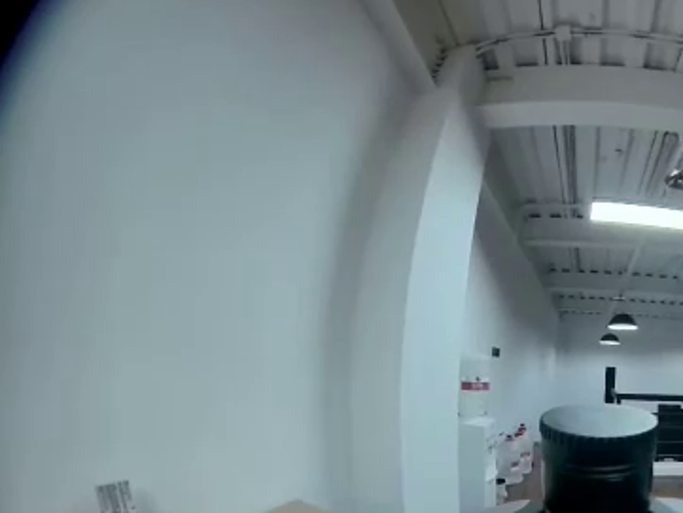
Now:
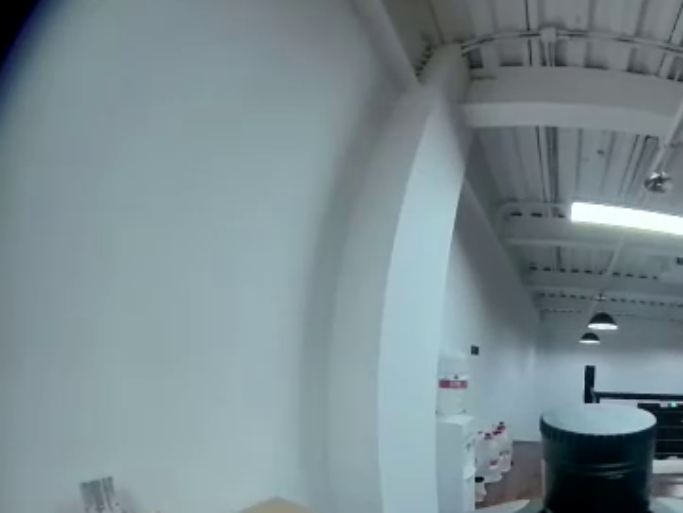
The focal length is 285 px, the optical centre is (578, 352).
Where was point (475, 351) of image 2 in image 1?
[496, 353]
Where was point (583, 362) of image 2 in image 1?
[604, 363]
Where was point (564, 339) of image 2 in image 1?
[584, 341]
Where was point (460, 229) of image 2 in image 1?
[480, 232]
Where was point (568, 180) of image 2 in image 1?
[587, 180]
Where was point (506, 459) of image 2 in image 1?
[527, 460]
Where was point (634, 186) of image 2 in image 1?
[654, 184]
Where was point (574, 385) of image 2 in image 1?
[595, 386]
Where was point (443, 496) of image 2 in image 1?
[465, 498]
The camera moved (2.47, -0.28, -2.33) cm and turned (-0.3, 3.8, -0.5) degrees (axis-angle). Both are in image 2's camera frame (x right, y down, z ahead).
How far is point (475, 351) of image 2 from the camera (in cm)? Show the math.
In image 1: (496, 353)
Lens distortion: small
Corrected for the turn = (496, 353) rotated by (0.3, -3.8, 0.5) degrees = (475, 351)
Disparity in x = 475 - 475 = 0 px, too small to triangulate
Depth by eye ~ 257.8 cm
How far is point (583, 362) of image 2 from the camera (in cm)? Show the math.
In image 1: (604, 363)
Lens distortion: small
Corrected for the turn = (604, 363) rotated by (0.3, -3.8, 0.5) degrees = (585, 362)
Disparity in x = 585 - 583 = 2 px, too small to triangulate
Depth by eye ~ 457.5 cm
